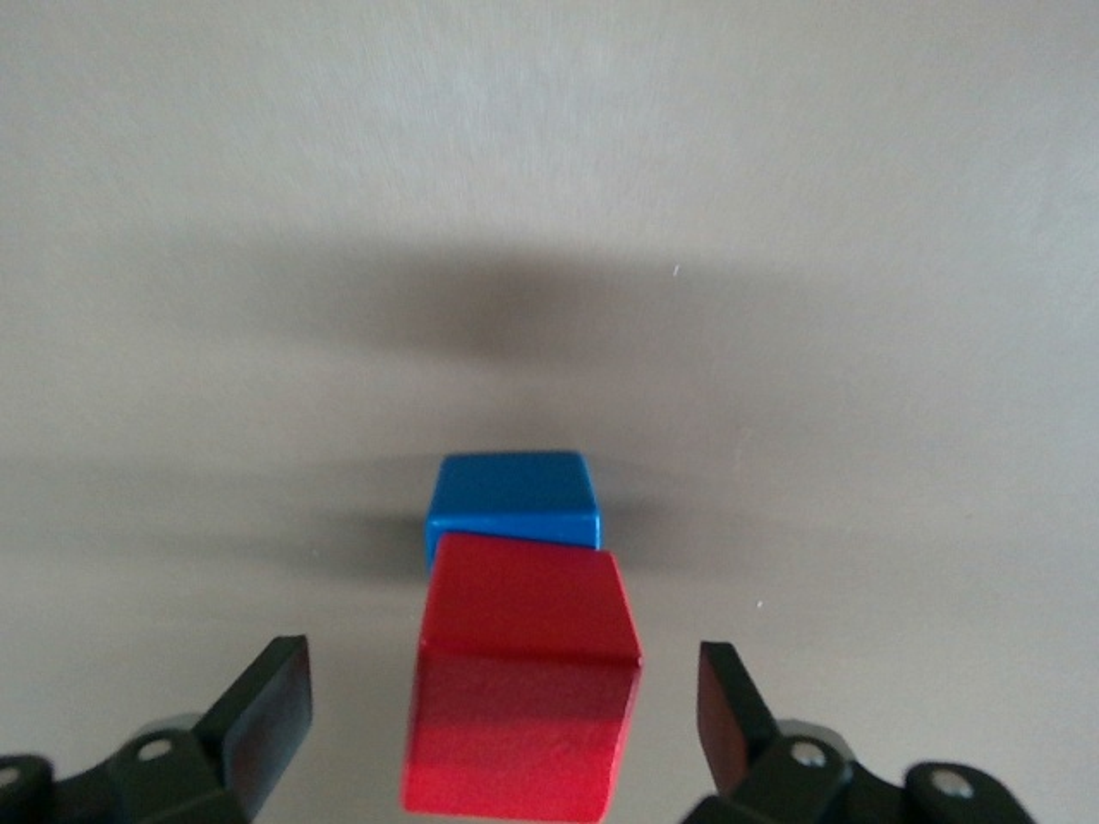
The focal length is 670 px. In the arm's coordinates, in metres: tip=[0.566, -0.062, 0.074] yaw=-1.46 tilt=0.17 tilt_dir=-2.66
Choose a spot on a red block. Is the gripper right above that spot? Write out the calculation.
Red block: at (528, 665)
Going straight down, the gripper lands at: (510, 656)
Gap right in the image ≈ 0.004 m
Gap up in the image ≈ 0.013 m
Image right, in the arm's axes = (cos(yaw), sin(yaw)) = (cos(-1.46), sin(-1.46)) = (0.111, -0.994)
Image up, in the arm's axes = (-sin(yaw), cos(yaw)) = (0.994, 0.111)
Move = gap right × image right + gap up × image up = 0.004 × (0.111, -0.994) + 0.013 × (0.994, 0.111) = (0.013, -0.003) m
Target = tip + move = (0.566, -0.062) + (0.013, -0.003) = (0.579, -0.065) m
Length of the move = √(0.013² + (-0.003)²) = 0.013 m
Lined up (within 0.02 m)? 0.013 < 0.02, so yes
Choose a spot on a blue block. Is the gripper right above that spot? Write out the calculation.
Blue block: at (536, 496)
Going straight down, the gripper lands at: (510, 656)
Gap right in the image ≈ 0.010 m
Gap up in the image ≈ 0.023 m
Image right, in the arm's axes = (cos(yaw), sin(yaw)) = (cos(-1.46), sin(-1.46)) = (0.111, -0.994)
Image up, in the arm's axes = (-sin(yaw), cos(yaw)) = (0.994, 0.111)
Move = gap right × image right + gap up × image up = 0.010 × (0.111, -0.994) + 0.023 × (0.994, 0.111) = (0.024, -0.007) m
Target = tip + move = (0.566, -0.062) + (0.024, -0.007) = (0.590, -0.069) m
Length of the move = √(0.024² + (-0.007)²) = 0.025 m
Lined up (within 0.02 m)? 0.025 ≥ 0.02, so no
